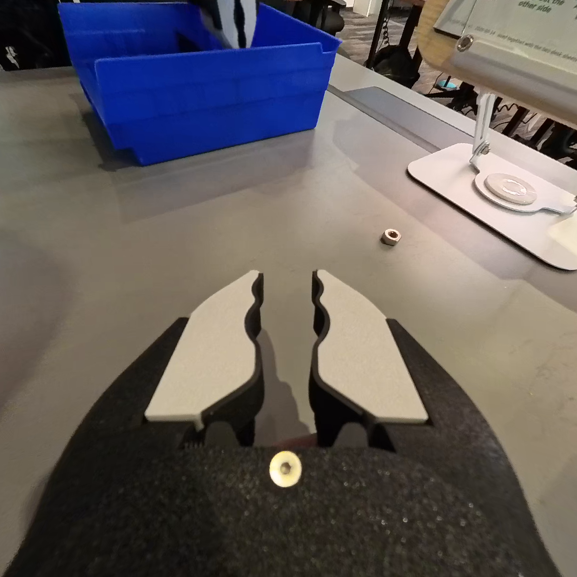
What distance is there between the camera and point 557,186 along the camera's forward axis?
1.188 feet

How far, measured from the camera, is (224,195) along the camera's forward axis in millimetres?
293

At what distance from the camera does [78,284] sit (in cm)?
21.0

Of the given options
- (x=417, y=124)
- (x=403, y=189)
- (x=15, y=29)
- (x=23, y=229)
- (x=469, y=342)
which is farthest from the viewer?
(x=15, y=29)

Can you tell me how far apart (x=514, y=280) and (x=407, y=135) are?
0.296 metres

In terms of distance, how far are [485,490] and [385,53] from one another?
10.069 ft

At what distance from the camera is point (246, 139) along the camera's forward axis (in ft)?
1.170

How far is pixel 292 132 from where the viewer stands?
0.389 meters

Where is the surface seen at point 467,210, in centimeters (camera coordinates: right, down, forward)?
(21.4, -9.4, 30.7)

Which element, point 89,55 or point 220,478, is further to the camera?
point 89,55

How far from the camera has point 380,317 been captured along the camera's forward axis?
94 mm

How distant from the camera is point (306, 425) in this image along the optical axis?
16.4 cm

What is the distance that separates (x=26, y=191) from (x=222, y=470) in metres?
0.370

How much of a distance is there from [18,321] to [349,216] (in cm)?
30.6

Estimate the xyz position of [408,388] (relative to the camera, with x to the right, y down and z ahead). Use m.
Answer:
(0.032, 0.027, 0.069)

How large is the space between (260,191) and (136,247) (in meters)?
0.147

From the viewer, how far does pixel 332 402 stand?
0.068 m

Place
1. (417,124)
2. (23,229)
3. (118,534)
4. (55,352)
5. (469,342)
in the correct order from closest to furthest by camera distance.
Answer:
1. (118,534)
2. (55,352)
3. (469,342)
4. (23,229)
5. (417,124)

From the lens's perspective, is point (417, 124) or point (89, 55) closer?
point (89, 55)

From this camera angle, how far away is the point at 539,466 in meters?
0.161

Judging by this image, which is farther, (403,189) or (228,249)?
(403,189)

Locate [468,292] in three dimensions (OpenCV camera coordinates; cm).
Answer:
(16.9, 0.3, 24.0)

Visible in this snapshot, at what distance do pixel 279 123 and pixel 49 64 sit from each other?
0.639 meters
